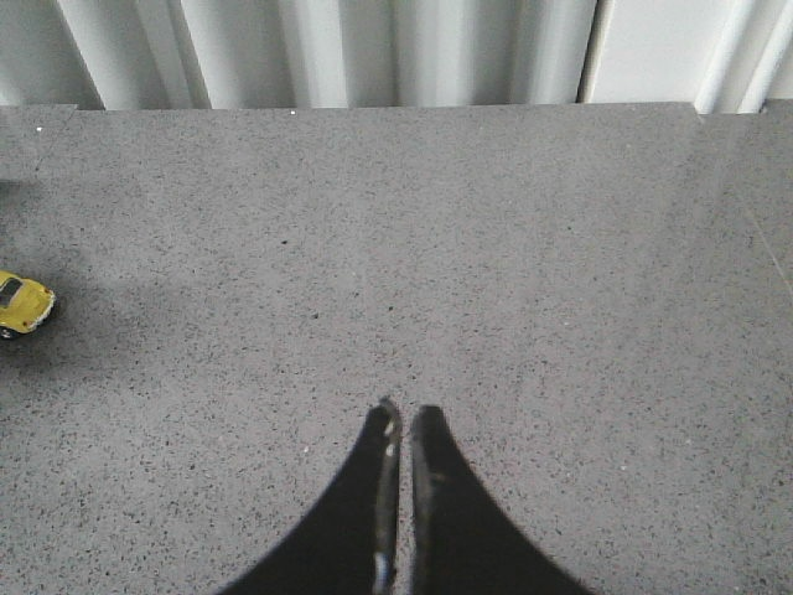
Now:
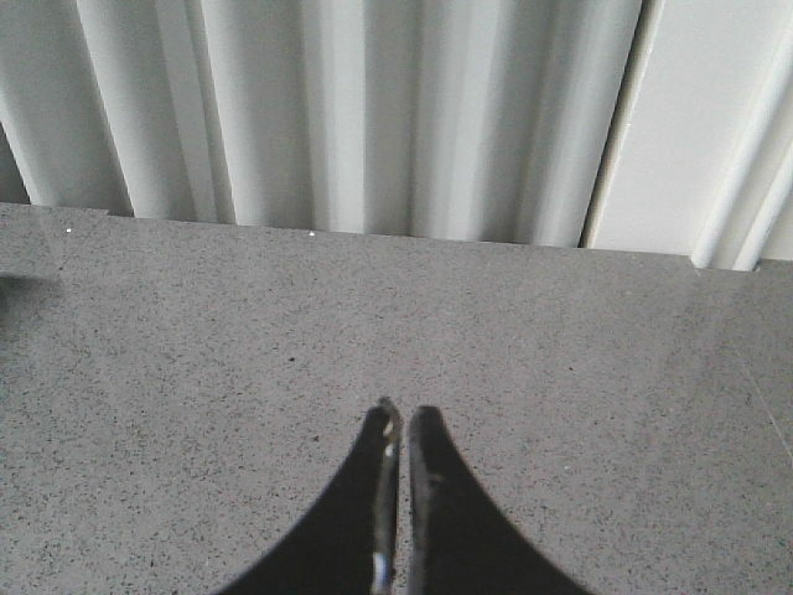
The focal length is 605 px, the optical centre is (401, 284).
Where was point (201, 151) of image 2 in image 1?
[164, 30]
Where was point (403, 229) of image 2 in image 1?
[389, 100]
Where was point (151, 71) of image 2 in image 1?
out of view
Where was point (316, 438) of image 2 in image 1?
[316, 315]
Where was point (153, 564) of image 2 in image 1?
[168, 442]
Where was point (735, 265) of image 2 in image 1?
[740, 108]
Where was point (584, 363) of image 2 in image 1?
[582, 222]
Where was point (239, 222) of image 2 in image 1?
[215, 106]
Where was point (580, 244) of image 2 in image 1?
[577, 99]
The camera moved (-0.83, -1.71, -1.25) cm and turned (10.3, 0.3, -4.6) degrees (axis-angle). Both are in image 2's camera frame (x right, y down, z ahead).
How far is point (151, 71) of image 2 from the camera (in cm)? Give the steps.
Match in image 1: out of view, so can't triangulate
Depth by eye ≈ 65.7 cm
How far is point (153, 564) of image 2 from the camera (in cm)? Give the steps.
Match in image 1: (168, 442)
Lens distortion: small
Without the rotation = (168, 442) rotated by (-10.3, -0.3, 4.6) degrees = (132, 544)
Parallax in x = 132 - 153 = -21 px
Pixels from centre = 132 - 401 = -269 px
Depth = (focal length * move right - pixels from centre * move ahead) / parallax = (605 * (-0.83) - (-269) * (-1.25)) / (-21) = (-502.15 - 336.25) / (-21) = -838.4 / (-21) = 39.9 cm
